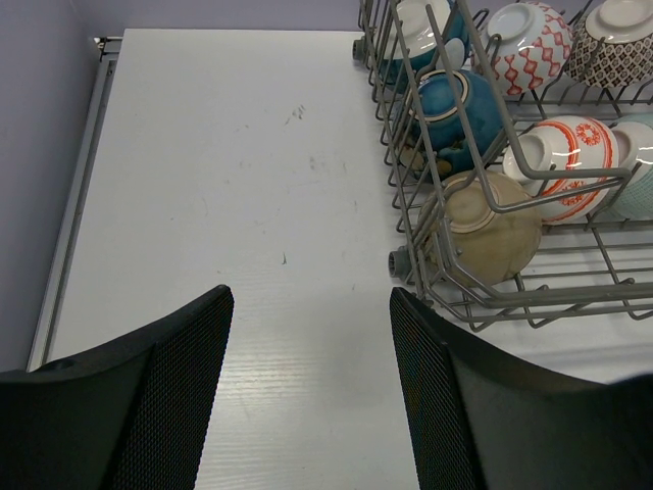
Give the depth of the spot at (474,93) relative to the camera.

Approx. 373 millimetres.

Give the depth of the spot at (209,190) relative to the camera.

Approx. 469 millimetres.

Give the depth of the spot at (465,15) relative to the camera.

Approx. 263 millimetres.

